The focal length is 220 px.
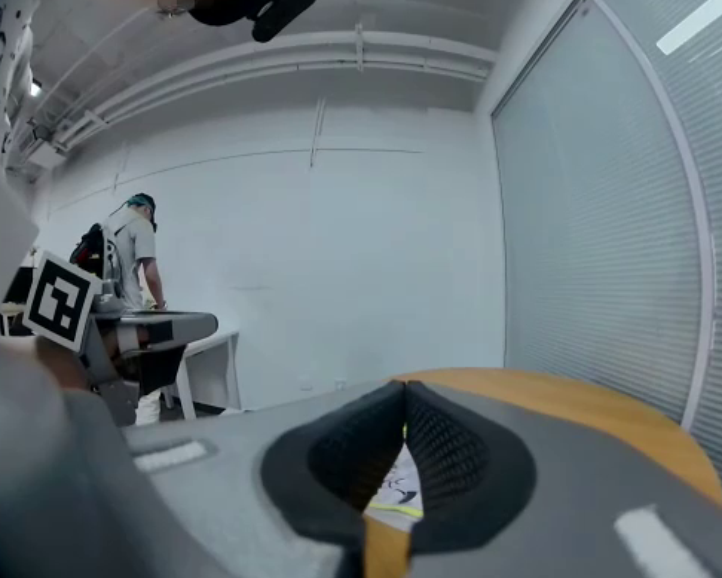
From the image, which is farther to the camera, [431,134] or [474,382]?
[431,134]

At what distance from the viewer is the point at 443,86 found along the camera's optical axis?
158.2 centimetres

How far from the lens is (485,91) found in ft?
4.138

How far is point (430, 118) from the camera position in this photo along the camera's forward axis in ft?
5.218

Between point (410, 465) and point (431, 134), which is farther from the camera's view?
point (431, 134)

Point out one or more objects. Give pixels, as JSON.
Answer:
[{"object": "book", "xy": [394, 489]}]

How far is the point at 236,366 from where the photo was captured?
1.713 metres

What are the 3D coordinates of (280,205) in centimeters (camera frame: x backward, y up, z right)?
(-168.3, 63.6, -64.8)

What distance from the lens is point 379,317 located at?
1602 millimetres

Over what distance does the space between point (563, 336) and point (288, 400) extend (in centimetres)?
185.9

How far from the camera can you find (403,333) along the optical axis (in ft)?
5.195

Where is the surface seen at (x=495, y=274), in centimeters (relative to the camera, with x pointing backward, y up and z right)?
(-134.7, 9.4, 91.1)

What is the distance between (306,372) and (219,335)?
0.689m

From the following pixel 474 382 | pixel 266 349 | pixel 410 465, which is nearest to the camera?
pixel 410 465

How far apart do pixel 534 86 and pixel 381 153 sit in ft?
3.911

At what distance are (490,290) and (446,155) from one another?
116.4cm

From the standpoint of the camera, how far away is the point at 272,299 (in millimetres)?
1684

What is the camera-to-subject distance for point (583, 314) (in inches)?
25.22
